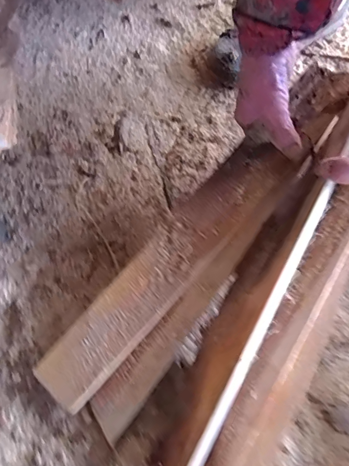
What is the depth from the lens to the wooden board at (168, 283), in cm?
42.1
